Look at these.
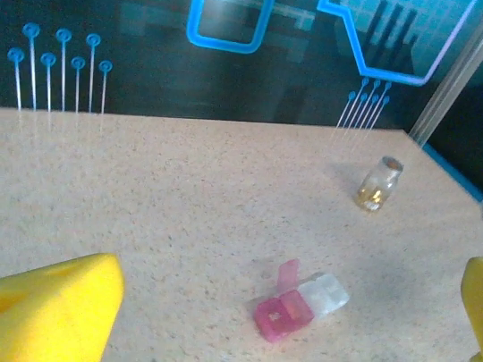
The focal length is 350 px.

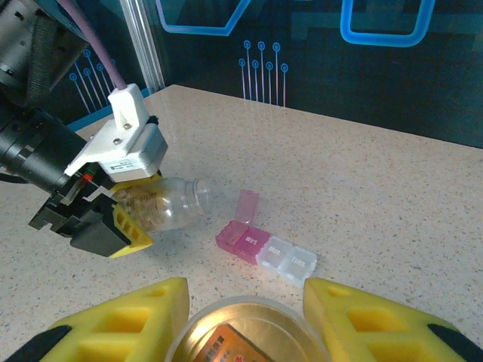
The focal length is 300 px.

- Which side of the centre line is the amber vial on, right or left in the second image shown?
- left
